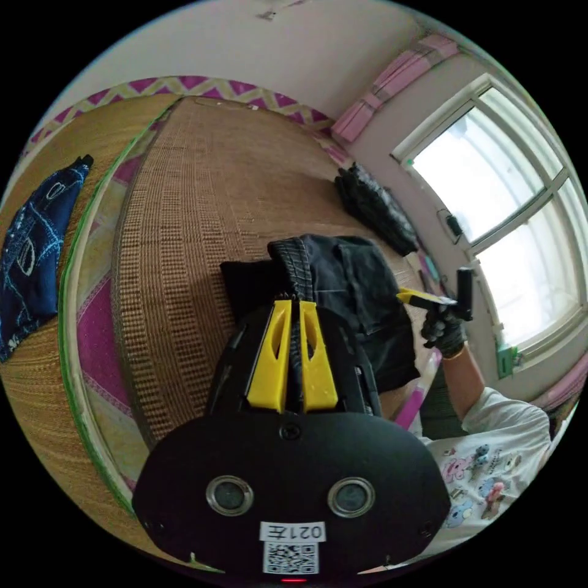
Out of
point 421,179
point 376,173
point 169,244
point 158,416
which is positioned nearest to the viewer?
point 158,416

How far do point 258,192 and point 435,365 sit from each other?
32.54 inches

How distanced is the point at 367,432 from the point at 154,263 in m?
0.28

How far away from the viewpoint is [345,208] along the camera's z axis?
559mm

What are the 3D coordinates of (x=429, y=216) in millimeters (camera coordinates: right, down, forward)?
(1045, -646, 1032)

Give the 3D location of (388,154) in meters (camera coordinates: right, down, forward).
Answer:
(0.816, -1.276, 1.085)

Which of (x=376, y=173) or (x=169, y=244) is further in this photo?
(x=376, y=173)

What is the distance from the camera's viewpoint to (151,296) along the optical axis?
0.586 feet

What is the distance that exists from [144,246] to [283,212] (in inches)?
11.70

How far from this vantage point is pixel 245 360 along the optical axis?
0.08 meters

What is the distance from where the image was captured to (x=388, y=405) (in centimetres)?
31.5

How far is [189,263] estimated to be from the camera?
0.734 ft

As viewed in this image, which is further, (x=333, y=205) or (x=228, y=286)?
(x=333, y=205)

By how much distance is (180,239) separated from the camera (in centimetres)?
22.7

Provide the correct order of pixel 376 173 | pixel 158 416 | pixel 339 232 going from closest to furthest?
pixel 158 416, pixel 339 232, pixel 376 173

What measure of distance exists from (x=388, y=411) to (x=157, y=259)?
0.52 m

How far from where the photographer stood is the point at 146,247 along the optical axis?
0.19 metres

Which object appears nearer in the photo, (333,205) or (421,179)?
(333,205)

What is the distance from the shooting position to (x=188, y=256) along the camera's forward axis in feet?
0.74

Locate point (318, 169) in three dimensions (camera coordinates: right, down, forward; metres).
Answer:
(0.099, -0.576, 0.644)

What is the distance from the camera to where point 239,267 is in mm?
245

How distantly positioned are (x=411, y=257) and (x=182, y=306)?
987 mm

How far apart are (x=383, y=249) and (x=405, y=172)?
115.6 cm
